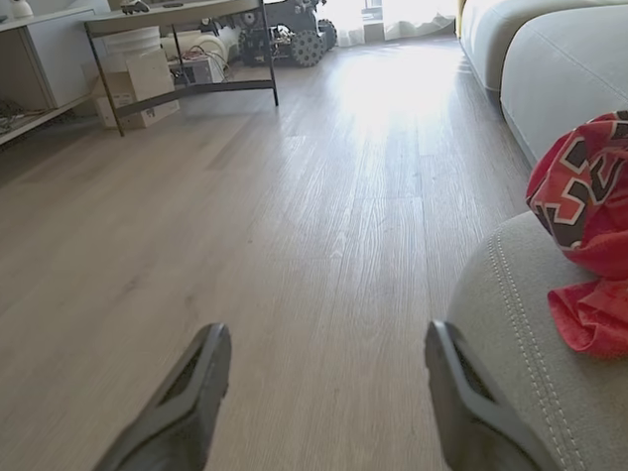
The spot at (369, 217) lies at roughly 128 cm from the camera.
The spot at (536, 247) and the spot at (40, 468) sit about 74 cm from each other.
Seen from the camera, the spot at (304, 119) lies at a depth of 221 cm.
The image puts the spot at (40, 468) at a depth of 71 cm.
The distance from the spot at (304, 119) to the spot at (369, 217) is 105 cm.
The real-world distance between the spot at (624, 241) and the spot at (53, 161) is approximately 231 cm.
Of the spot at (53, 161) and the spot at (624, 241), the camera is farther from the spot at (53, 161).
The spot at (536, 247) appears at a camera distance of 42 cm.
